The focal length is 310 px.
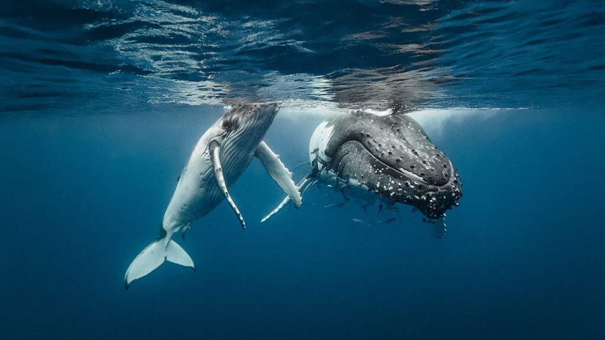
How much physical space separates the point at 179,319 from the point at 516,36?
103ft

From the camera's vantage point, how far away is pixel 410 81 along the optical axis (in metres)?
11.7

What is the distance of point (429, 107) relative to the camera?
19047 mm

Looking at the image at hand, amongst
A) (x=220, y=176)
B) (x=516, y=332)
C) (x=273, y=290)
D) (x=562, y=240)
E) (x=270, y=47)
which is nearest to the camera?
(x=220, y=176)

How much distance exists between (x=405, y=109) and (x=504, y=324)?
18383 millimetres

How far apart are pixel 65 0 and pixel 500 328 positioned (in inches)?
1155

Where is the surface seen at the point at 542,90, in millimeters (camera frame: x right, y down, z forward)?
(13869, -4600, 17734)

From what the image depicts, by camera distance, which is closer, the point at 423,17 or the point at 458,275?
the point at 423,17

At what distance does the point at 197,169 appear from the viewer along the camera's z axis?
23.8ft

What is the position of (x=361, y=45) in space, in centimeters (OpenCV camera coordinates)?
(158, -334, 823)

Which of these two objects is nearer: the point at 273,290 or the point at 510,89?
the point at 510,89

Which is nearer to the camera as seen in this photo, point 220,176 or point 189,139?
point 220,176

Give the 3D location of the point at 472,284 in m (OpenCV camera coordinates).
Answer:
(18.22, 12.22, 32.75)

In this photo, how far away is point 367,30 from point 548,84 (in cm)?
1403

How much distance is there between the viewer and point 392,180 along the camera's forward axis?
4344 mm

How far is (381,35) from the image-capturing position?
7578mm

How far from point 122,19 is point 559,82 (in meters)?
19.2

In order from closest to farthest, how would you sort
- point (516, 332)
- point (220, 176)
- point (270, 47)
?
point (220, 176) < point (270, 47) < point (516, 332)

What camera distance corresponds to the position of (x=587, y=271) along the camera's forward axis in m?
41.5

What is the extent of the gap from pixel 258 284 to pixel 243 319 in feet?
32.8

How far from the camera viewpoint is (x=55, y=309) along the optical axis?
34156 mm

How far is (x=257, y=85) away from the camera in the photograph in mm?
12570

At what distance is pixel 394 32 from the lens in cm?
739
